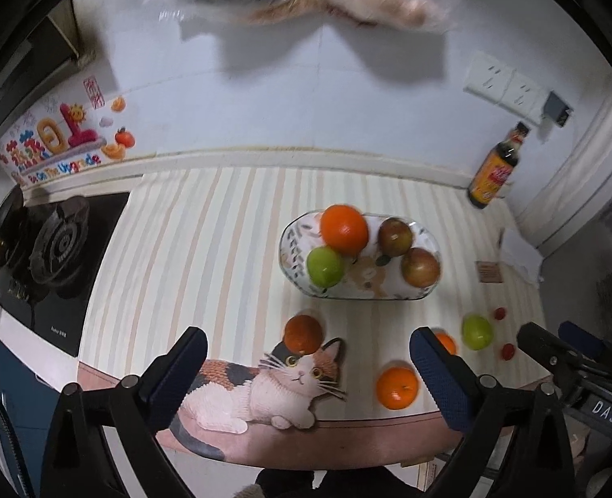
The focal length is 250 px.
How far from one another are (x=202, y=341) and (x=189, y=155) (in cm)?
50.5

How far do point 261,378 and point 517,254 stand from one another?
573 mm

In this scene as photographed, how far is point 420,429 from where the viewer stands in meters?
0.27

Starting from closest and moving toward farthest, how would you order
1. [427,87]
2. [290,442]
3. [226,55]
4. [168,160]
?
[290,442] < [226,55] < [427,87] < [168,160]

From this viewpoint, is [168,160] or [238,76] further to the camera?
[168,160]

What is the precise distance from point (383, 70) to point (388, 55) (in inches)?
1.21

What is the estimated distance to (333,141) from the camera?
466 mm

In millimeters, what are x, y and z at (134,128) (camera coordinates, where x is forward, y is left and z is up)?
(401, 377, 268)

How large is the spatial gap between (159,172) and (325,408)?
0.60m

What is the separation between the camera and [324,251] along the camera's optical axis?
350 mm

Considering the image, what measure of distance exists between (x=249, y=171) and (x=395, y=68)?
35.8 cm

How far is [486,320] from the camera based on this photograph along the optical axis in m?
0.32

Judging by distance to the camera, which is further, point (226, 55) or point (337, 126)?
point (337, 126)

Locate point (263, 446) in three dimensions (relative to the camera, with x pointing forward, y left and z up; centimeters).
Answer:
(25.9, 6.0, -27.2)

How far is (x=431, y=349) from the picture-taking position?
0.272 ft

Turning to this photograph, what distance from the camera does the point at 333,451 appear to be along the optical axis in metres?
0.26

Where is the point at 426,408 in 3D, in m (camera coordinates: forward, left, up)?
(0.285, -0.183, -0.241)

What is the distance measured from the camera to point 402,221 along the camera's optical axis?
380 millimetres

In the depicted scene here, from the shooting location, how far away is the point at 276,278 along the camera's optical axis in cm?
38.9

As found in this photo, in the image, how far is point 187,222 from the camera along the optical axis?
43.7 cm

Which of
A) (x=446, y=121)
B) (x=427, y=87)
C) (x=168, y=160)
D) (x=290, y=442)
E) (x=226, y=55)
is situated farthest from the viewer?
(x=168, y=160)

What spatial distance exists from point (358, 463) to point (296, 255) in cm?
34.1

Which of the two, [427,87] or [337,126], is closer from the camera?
[427,87]
